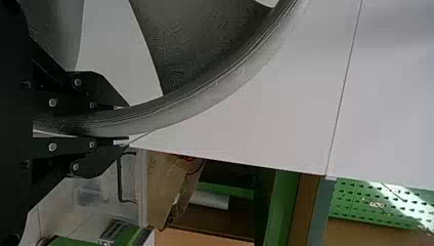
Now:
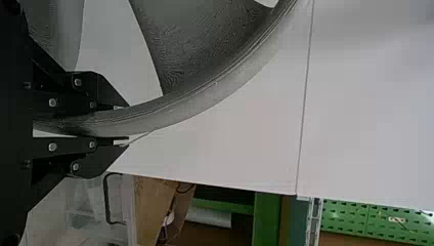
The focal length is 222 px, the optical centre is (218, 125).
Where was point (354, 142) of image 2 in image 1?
[381, 131]
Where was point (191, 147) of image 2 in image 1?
[234, 129]
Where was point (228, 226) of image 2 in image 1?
[226, 208]
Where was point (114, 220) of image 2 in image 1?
[125, 199]
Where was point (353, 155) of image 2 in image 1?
[378, 142]
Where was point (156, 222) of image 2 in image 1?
[166, 201]
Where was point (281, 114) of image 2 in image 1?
[321, 103]
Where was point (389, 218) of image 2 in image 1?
[370, 203]
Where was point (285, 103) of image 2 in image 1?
[324, 93]
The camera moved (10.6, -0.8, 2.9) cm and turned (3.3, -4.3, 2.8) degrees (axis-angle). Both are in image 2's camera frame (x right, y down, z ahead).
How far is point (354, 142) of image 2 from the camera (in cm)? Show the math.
Match in image 1: (381, 131)
Lens distortion: small
Corrected for the turn = (381, 131) rotated by (-3.3, 4.3, -2.8) degrees = (409, 136)
Shift in x = 409 − 354 = 55 px
Pixels from centre = 409 − 218 = 191 px
Depth = (focal length × move right − pixels from centre × move ahead) ÷ shift = (222 × 10.6 − 191 × 2.9) ÷ 55 = (2353.2 − 553.9) ÷ 55 = 1799.3 ÷ 55 = 32.7 cm
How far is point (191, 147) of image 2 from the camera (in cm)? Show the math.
Match in image 1: (234, 129)
Lens distortion: small
Corrected for the turn = (234, 129) rotated by (-3.3, 4.3, -2.8) degrees = (251, 141)
Shift in x = 251 − 191 = 60 px
Pixels from centre = 251 − 218 = 33 px
Depth = (focal length × move right − pixels from centre × move ahead) ÷ shift = (222 × 10.6 − 33 × 2.9) ÷ 60 = (2353.2 − 95.7) ÷ 60 = 2257.5 ÷ 60 = 37.6 cm
